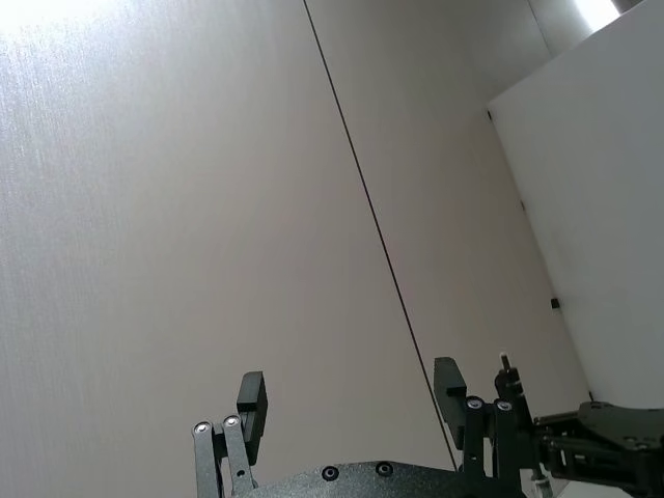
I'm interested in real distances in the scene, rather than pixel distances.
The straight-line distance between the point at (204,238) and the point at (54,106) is 17.4 cm.
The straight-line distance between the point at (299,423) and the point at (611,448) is 27.7 cm.
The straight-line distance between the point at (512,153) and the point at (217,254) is 66.6 cm.
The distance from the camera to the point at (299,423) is 40.9 cm.
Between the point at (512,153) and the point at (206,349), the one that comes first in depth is the point at (206,349).
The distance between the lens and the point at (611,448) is 21.3 cm.
